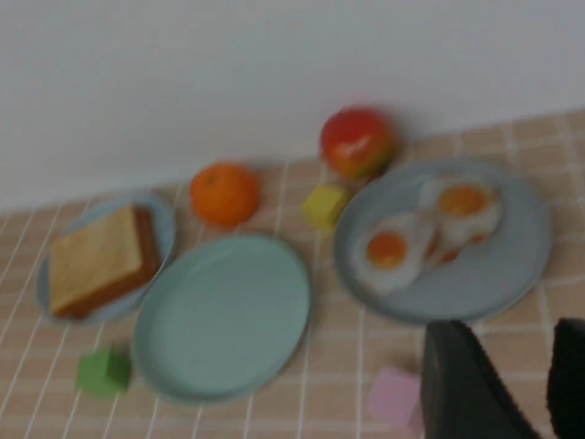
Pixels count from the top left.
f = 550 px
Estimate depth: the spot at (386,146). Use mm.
The camera is separated from the spot at (386,146) by 546 millimetres.
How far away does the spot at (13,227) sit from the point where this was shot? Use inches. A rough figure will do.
Looking through the camera, the spot at (13,227) is about 31 inches away.
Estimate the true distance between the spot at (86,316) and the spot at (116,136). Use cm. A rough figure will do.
A straight line from the spot at (86,316) to the spot at (116,136) would be 21 centimetres long.
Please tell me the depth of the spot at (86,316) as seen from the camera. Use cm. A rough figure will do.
The estimated depth of the spot at (86,316) from the camera is 61 centimetres.
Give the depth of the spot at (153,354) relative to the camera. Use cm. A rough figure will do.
The spot at (153,354) is at a depth of 54 centimetres.
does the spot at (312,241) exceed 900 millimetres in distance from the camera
No.
